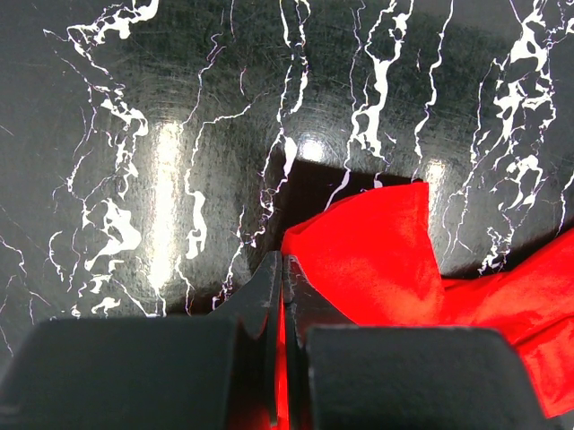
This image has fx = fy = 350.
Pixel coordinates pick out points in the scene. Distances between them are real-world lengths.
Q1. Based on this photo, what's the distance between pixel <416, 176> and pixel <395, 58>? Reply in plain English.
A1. approx 8.3 cm

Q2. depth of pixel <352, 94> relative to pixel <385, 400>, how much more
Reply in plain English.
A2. 19.3 cm more distance.

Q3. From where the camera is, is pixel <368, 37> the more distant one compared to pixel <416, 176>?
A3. No

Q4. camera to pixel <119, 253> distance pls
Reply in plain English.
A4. The camera is 25.2 cm from pixel <119, 253>.

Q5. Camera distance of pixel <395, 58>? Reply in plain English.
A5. Depth: 22.7 cm.

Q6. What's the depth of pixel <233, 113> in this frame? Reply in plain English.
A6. Looks like 22.8 cm.

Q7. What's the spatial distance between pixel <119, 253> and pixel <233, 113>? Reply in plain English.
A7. Looks like 13.1 cm.

